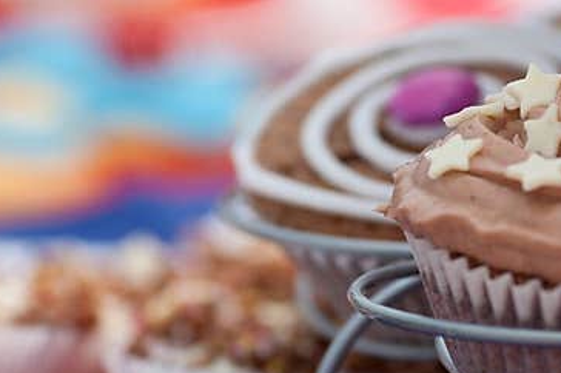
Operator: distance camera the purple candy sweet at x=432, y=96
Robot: 462 mm
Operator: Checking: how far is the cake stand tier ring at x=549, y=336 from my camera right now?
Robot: 367 mm
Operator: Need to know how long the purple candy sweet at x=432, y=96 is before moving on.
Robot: 17 mm
